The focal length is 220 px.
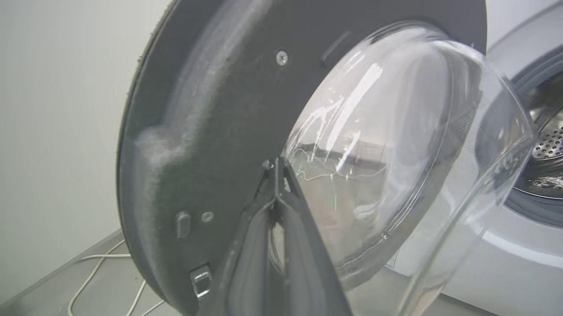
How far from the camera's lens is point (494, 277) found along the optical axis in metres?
0.45

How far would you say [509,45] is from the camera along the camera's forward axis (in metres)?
0.31

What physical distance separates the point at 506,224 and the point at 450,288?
225 millimetres

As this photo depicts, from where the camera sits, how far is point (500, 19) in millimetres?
300

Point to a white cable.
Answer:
[94,271]

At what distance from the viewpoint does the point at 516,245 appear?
1.368 ft

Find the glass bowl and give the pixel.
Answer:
(387, 153)

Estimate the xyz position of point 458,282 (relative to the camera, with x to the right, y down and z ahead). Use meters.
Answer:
(0.437, 0.316, 0.504)

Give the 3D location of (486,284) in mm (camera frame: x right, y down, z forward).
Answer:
(476, 302, 468)

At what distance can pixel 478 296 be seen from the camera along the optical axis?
491mm

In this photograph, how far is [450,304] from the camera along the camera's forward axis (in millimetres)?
545

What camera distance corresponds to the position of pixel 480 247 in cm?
44.3

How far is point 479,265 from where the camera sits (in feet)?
1.51
